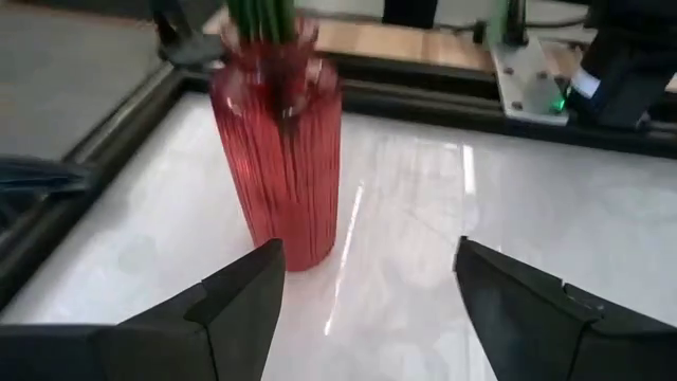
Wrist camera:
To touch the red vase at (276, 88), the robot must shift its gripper 33 millimeters left, 49 millimeters up and 29 millimeters forward.
